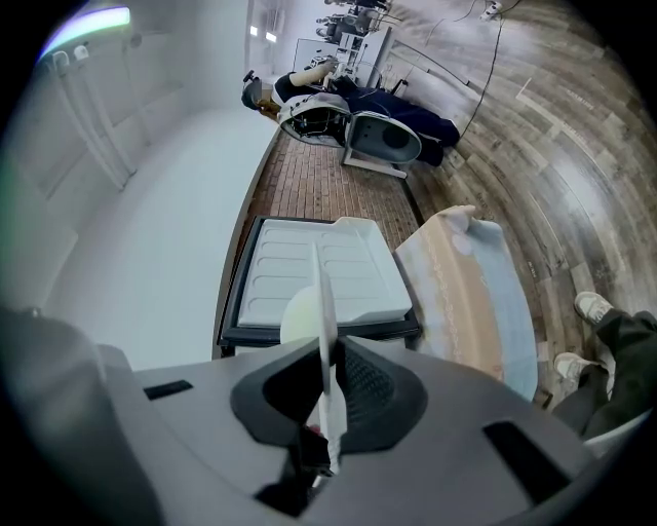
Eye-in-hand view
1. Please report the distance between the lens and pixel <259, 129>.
roughly 1225 millimetres
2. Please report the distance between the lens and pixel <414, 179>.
roughly 1412 millimetres
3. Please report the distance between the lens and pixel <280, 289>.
roughly 361 millimetres
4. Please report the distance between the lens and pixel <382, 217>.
roughly 1224 millimetres
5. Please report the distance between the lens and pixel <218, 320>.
roughly 568 millimetres
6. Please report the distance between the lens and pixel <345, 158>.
roughly 1374 millimetres
